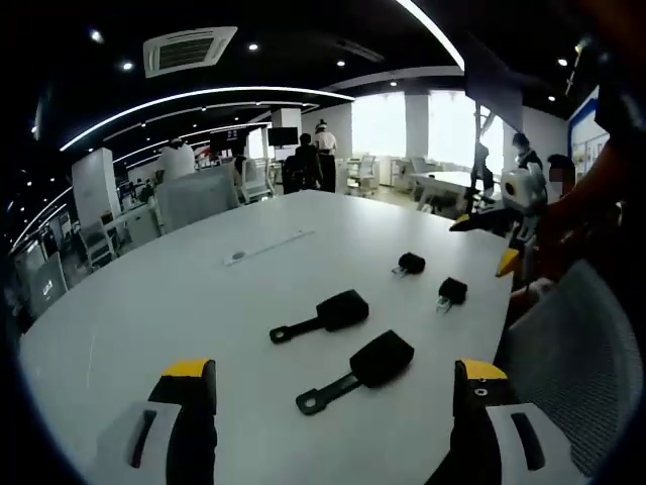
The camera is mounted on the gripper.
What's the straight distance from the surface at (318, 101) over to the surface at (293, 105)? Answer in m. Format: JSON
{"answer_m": 0.72}

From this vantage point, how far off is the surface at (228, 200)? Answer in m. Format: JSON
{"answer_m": 1.05}

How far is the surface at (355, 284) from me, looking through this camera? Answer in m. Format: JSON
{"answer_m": 0.43}

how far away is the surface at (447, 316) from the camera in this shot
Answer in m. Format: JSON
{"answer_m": 0.32}

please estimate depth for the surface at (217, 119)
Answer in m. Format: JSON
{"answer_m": 4.87}

